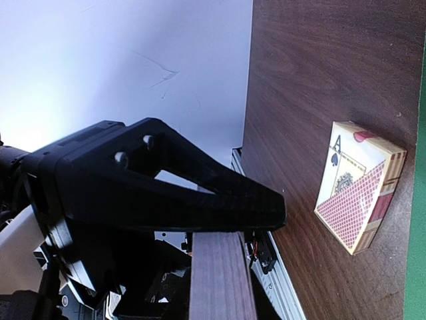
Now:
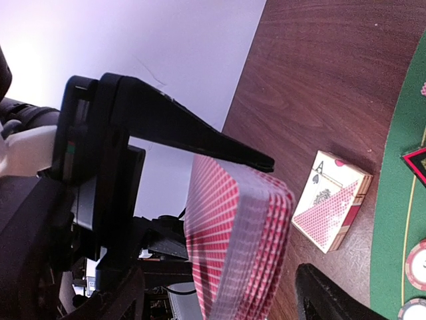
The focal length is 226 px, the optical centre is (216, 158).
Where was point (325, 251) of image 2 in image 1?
[351, 251]
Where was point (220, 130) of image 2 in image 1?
[247, 106]
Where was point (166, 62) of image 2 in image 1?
[170, 49]
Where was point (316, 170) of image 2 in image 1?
[334, 148]
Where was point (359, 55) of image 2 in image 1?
out of view
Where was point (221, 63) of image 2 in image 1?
[227, 35]
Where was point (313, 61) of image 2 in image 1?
[313, 8]
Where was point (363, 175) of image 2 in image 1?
[390, 154]
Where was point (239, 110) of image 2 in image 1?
[256, 82]
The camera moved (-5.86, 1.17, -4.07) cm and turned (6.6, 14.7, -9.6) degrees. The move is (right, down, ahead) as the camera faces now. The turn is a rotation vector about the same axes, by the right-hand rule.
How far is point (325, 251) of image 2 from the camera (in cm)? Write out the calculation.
Match in image 1: (351, 251)
Lens distortion: too large to triangulate
Estimated depth ≈ 20.1 cm
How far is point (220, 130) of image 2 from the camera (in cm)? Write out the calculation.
Match in image 1: (247, 106)
Lens distortion: small
With the camera's turn undone = (247, 106) rotated by (-6.6, -14.7, 9.6) degrees = (195, 134)
Parallax in x = 195 - 220 = -25 px
Pixels from centre = 195 - 216 = -21 px
Depth = (focal length × move right - pixels from centre × move ahead) / parallax = (226 × (-5.86) - (-21) × (-4.07)) / (-25) = (-1324.36 - 85.47) / (-25) = -1409.83 / (-25) = 56.4 cm
